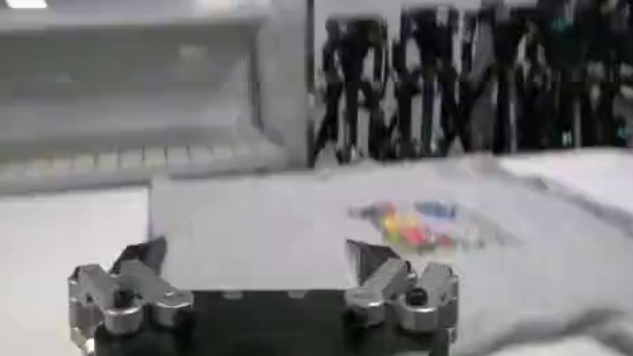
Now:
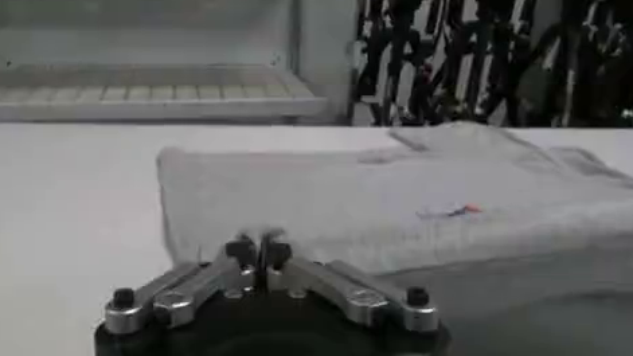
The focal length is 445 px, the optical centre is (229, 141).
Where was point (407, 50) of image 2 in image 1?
[361, 97]
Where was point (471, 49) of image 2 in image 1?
[418, 91]
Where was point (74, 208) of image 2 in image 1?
[42, 274]
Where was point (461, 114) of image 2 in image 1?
[419, 152]
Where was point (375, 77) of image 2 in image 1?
[335, 123]
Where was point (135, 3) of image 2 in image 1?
[100, 74]
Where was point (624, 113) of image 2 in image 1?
[564, 138]
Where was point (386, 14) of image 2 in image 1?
[337, 65]
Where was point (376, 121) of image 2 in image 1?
[340, 163]
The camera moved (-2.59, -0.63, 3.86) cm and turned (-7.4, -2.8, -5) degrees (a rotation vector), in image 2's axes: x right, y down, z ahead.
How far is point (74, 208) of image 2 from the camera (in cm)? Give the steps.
In image 1: (42, 274)
Lens distortion: small
With the camera's turn undone = (42, 274) rotated by (7.4, 2.8, 5) degrees = (64, 197)
Shift in y = 197 - 208 = -11 px
Pixels from centre = 197 - 141 = 56 px
Depth = (focal length * move down - pixels from centre * move ahead) / shift = (445 * (-0.63) - 56 * 3.86) / (-11) = (-280.35 - 216.16) / (-11) = -496.51 / (-11) = 45.1 cm
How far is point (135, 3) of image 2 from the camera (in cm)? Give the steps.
In image 1: (100, 74)
Lens distortion: small
With the camera's turn undone = (100, 74) rotated by (7.4, 2.8, 5) degrees = (129, 5)
Shift in x = 129 - 135 = -6 px, too small to triangulate
Estimated depth ≈ 130.1 cm
